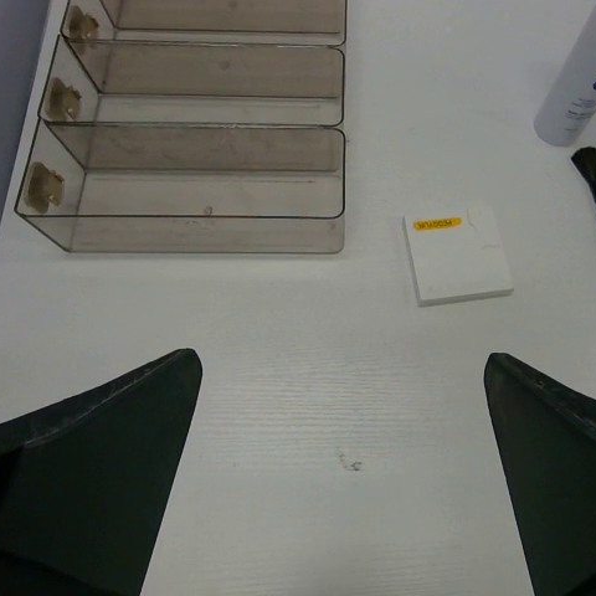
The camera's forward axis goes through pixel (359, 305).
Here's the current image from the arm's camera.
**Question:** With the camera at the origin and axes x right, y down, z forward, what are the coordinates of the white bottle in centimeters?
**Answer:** (17.3, -17.4, 35.2)

